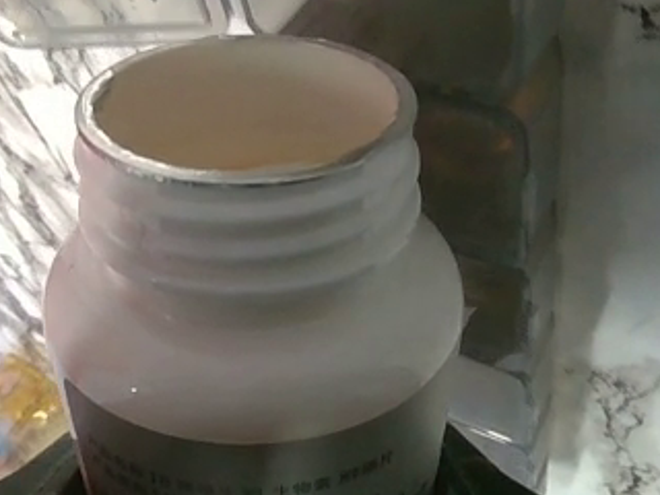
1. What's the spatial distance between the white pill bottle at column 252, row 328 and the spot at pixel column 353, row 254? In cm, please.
1.2 cm
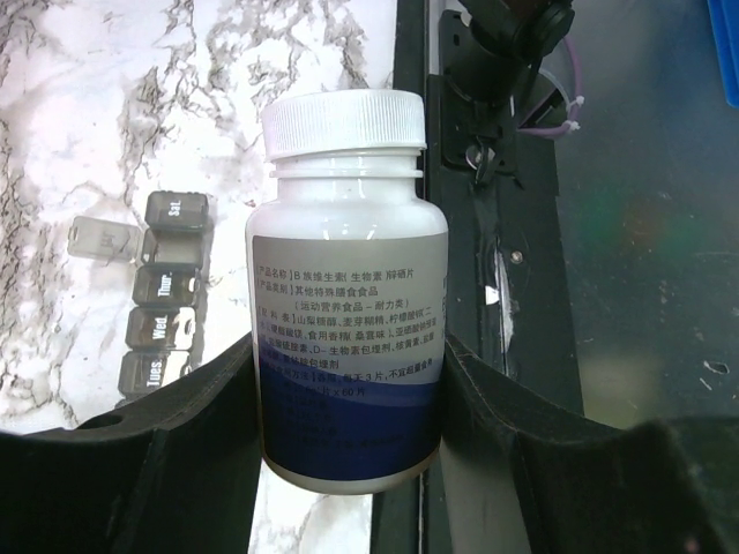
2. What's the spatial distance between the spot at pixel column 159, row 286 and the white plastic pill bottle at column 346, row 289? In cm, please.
23.9 cm
